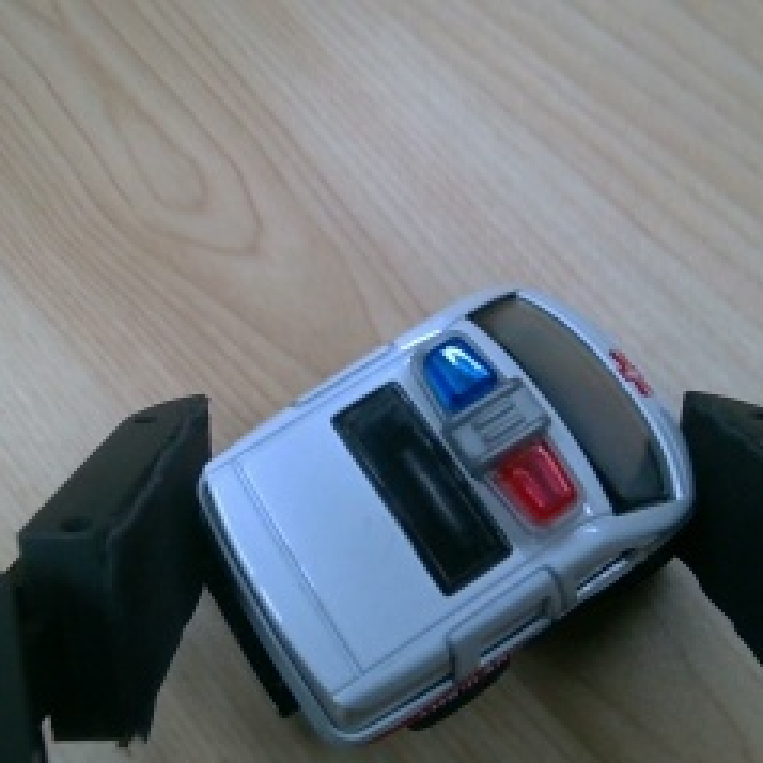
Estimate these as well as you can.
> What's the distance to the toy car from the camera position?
The z-distance from the camera to the toy car is 0.084 m.
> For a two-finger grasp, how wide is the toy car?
The real-world width of the toy car is close to 0.052 m.
